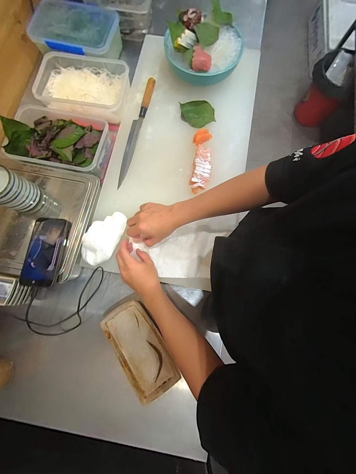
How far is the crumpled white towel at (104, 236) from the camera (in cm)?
44.5
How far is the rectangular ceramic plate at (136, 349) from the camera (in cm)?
43.1
